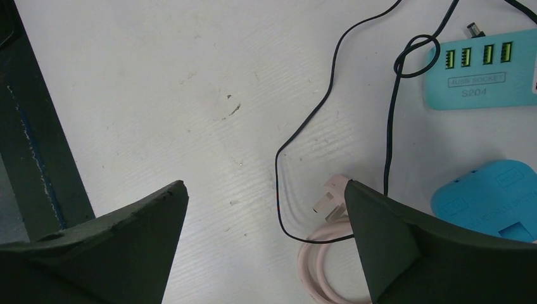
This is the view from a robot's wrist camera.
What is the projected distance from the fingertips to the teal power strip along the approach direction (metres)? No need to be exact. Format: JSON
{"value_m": 0.08}
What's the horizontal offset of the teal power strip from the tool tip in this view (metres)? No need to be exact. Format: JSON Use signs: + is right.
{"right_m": 0.15}
